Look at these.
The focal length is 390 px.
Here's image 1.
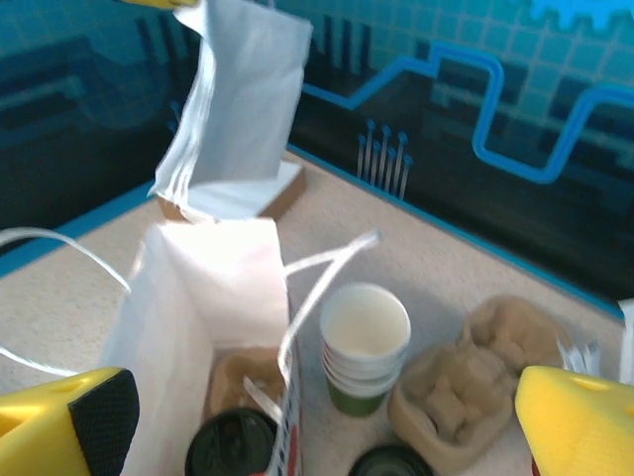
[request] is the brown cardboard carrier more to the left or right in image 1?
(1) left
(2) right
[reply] (2) right
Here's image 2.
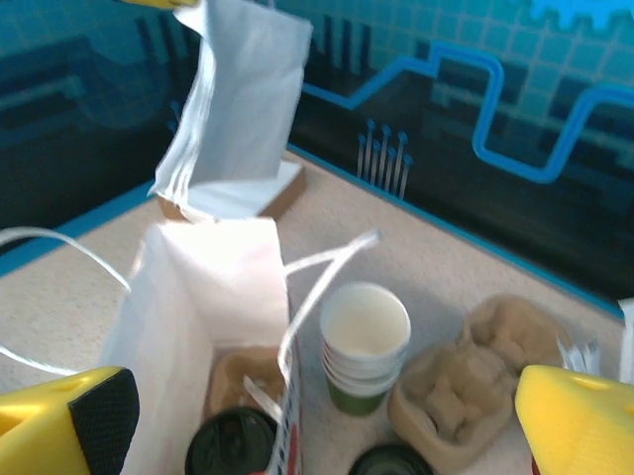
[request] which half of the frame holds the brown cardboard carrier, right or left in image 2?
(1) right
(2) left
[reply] (1) right
